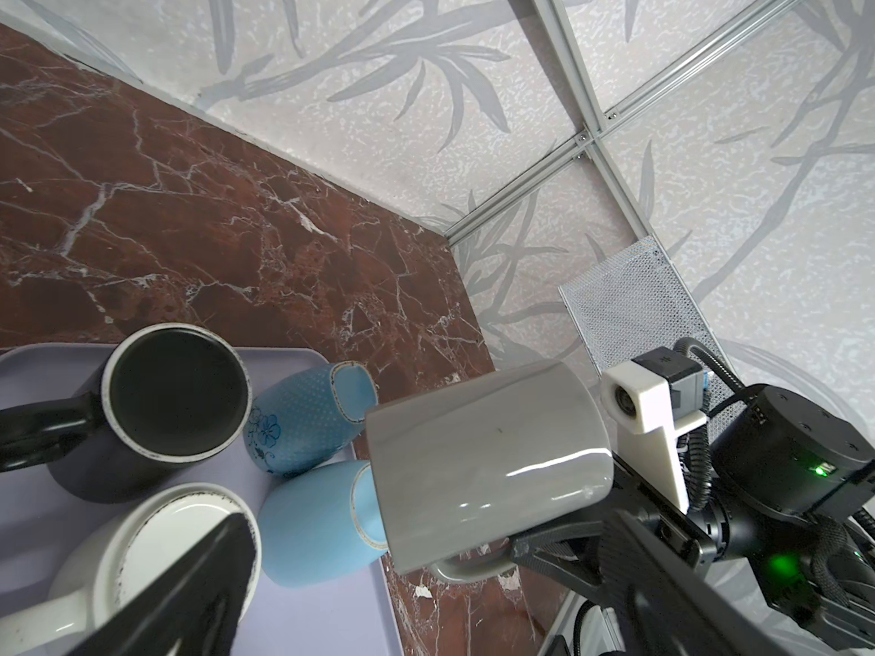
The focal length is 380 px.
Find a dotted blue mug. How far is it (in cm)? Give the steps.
Position in the image: (306, 417)
Opposite edges: (248, 450), (373, 383)
Size in the image = sqrt((373 - 248)^2 + (450 - 383)^2) = 142 px
Actual size: about 11.9 cm
Depth = focal length * actual size / size in the image = 380 * 11.9 / 142 = 31.8 cm
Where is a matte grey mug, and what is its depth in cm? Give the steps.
Position in the image: (490, 455)
Opposite edges: (379, 507), (609, 441)
Size in the image = sqrt((609 - 379)^2 + (507 - 441)^2) = 239 px
Actual size: about 11.5 cm
Depth = focal length * actual size / size in the image = 380 * 11.5 / 239 = 18.3 cm
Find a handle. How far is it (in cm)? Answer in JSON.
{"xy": [20, 436], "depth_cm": 17.3}
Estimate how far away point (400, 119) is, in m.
0.620
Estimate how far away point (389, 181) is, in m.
0.738
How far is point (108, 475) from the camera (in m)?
0.212
